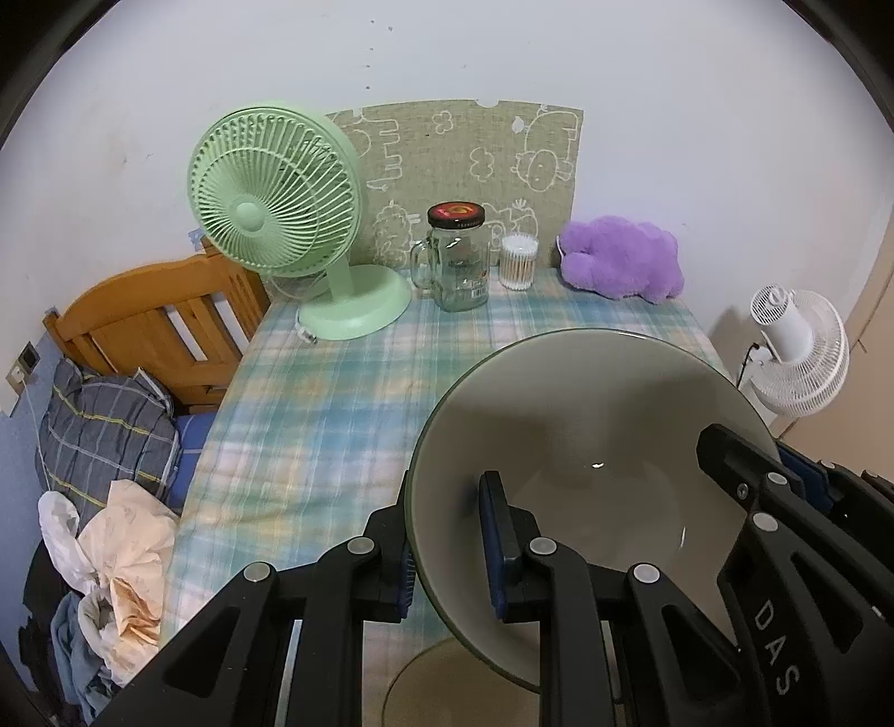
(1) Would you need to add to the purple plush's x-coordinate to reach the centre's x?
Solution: no
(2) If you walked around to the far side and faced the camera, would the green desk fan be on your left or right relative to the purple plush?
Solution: right
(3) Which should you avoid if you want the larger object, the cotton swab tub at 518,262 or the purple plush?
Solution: the cotton swab tub
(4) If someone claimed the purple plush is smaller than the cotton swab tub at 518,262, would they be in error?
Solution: yes
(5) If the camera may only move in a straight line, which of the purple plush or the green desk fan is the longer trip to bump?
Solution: the purple plush
